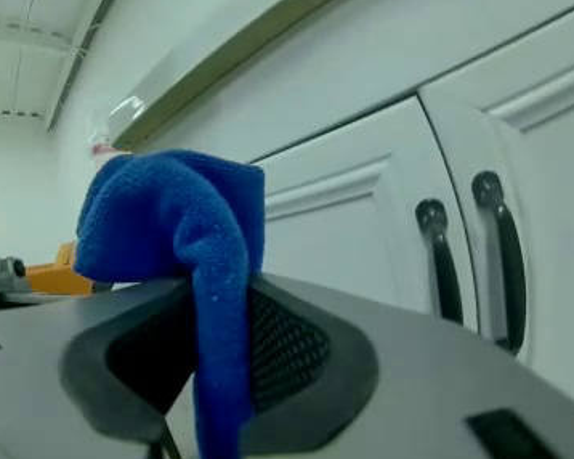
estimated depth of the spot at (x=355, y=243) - 18.5 cm
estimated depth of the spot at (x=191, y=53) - 16.8 cm
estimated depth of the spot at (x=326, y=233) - 19.3 cm
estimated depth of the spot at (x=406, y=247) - 16.7 cm
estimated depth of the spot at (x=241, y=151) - 20.6 cm
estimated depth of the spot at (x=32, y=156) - 225.2 cm
